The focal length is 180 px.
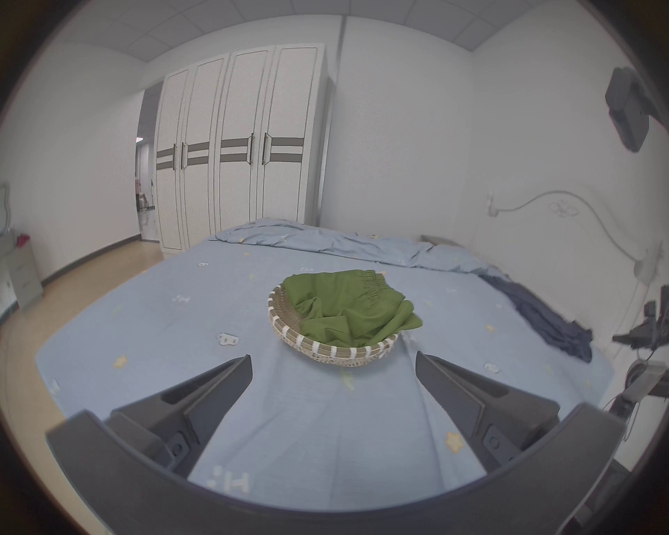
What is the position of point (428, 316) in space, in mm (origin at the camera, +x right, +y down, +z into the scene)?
(280, 143, 492)

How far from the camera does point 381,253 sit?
2.941 ft

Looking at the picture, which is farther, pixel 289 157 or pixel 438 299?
pixel 289 157

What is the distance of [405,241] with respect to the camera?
3.562 ft

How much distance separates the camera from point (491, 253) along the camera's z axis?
1175 millimetres

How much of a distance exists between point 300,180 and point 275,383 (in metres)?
1.303

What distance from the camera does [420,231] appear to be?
6.119 ft

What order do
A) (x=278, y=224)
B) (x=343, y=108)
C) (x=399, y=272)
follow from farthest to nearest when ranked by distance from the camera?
(x=343, y=108) > (x=278, y=224) > (x=399, y=272)

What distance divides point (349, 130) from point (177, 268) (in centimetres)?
180.4

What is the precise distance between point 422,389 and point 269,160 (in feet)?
4.961

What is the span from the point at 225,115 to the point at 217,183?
1.844 ft

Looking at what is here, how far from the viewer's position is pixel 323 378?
28.4 cm

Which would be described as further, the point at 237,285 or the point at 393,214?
the point at 393,214

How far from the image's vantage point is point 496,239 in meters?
1.126

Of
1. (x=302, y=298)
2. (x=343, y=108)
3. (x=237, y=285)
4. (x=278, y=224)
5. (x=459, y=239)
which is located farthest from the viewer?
(x=459, y=239)

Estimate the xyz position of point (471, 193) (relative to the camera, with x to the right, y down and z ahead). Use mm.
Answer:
(1414, -769, 1504)

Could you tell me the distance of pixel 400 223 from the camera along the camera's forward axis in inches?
72.54

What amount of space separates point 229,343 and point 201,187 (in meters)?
1.548

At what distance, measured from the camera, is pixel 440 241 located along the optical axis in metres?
1.655

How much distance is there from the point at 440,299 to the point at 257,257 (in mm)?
751

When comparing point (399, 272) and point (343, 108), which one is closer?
point (399, 272)

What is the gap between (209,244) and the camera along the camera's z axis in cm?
83.1

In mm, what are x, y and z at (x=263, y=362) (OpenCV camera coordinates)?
(-128, 171, 293)
